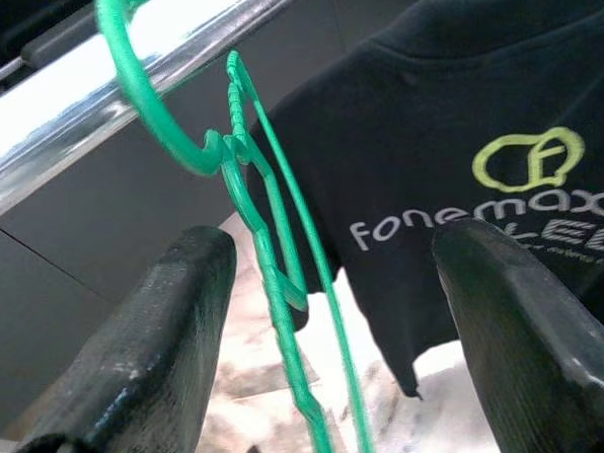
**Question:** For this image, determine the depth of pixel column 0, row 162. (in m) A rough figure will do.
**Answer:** 0.11

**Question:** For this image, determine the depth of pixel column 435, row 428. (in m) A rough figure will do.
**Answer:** 0.78

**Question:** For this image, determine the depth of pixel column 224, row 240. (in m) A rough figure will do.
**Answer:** 0.09

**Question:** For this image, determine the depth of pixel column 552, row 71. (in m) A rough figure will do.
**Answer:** 0.21

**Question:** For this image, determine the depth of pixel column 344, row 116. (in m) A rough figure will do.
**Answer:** 0.26

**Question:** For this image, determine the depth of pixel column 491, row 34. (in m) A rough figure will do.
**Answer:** 0.20

